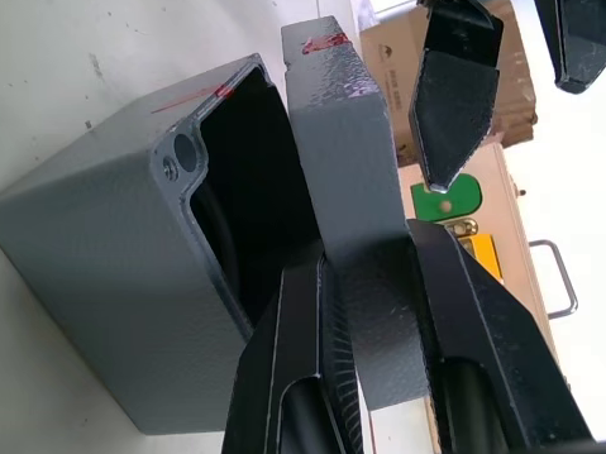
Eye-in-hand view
camera to point x=457, y=115 longer than camera to the grey box seen at x=117, y=277?
Yes.
Distance of point x=504, y=316 from the lens?
6.7 cm.
Give me the depth of point x=55, y=84.
11.9 cm.
depth from camera for point x=471, y=20
17.4 cm.
Any idea how far the grey box seen at x=117, y=277 is from point x=49, y=171?
2.6 cm.
